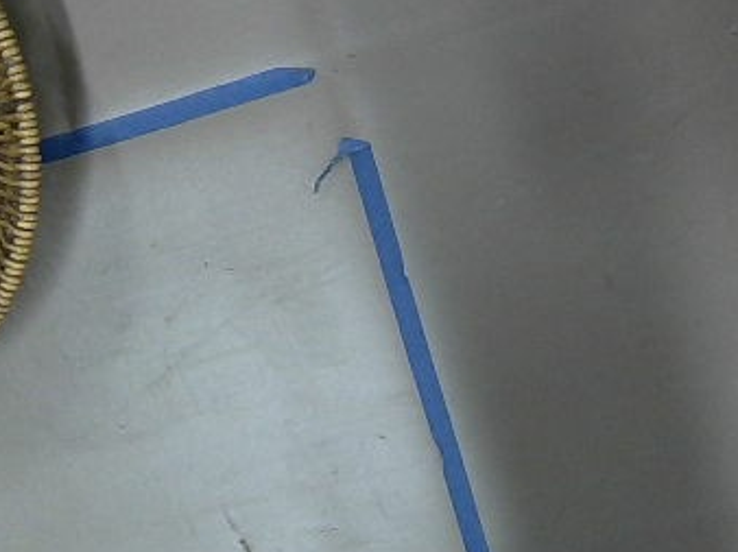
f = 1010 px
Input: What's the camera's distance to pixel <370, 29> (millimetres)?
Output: 410mm
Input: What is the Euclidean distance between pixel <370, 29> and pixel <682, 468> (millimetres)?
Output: 228mm
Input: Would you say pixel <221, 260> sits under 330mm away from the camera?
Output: no
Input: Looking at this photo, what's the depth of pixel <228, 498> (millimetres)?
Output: 443mm
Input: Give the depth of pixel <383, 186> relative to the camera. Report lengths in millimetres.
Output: 419mm
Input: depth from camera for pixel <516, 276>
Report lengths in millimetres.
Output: 422mm
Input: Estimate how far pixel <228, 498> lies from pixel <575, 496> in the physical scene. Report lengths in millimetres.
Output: 152mm
